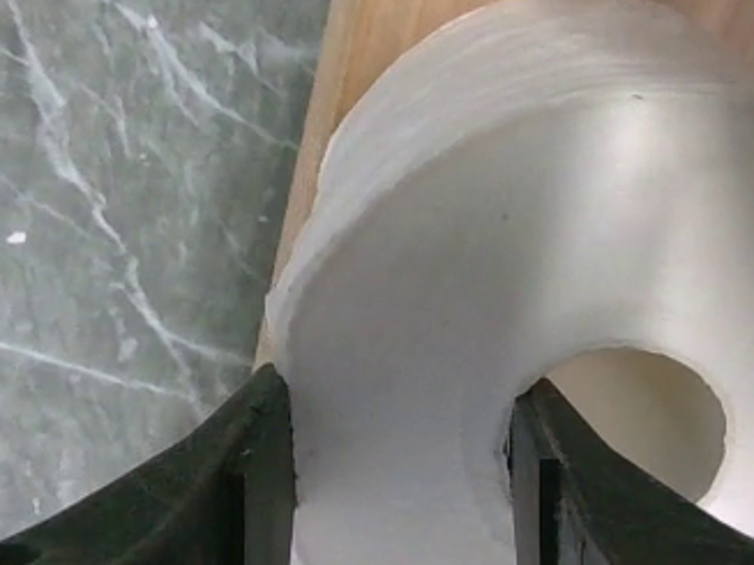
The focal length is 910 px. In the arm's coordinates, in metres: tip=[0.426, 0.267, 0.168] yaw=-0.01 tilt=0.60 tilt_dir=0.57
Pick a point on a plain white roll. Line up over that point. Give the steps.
Plain white roll: at (566, 178)
Spot straight below the gripper: (429, 379)
Offset right in the picture: about 0.013 m
Offset up in the picture: about 0.040 m
Picture right, in the arm's axes = (cos(yaw), sin(yaw)) = (cos(-0.01), sin(-0.01)) = (1.000, -0.010)
Picture up, in the arm's axes = (-sin(yaw), cos(yaw)) = (0.010, 1.000)
Move = offset right * picture right + offset up * picture up = 0.013 * (1.000, -0.010) + 0.040 * (0.010, 1.000) = (0.013, 0.040) m
Goal = tip + move = (0.426, 0.267) + (0.013, 0.040) = (0.439, 0.307) m
Distance to move = sqrt(0.013^2 + 0.040^2) = 0.042 m
Lined up before moving (within 0.02 m)? 0.042 >= 0.02, so no
